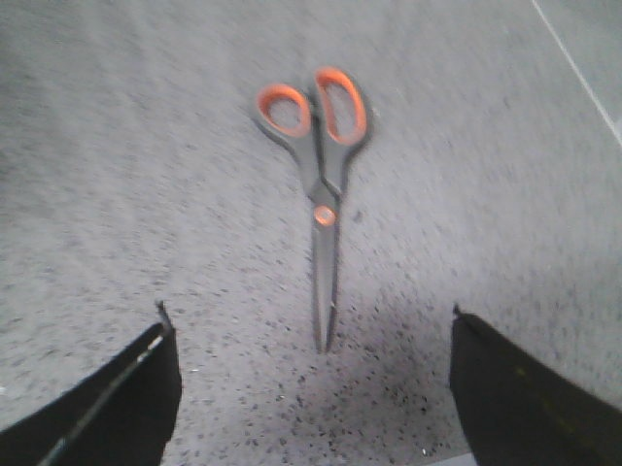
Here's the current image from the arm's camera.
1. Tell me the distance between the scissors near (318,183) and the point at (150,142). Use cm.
11.5 cm
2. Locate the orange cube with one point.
can't see any orange cube
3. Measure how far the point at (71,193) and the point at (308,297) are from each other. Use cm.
15.9 cm
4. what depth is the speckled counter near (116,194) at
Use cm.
29.6 cm
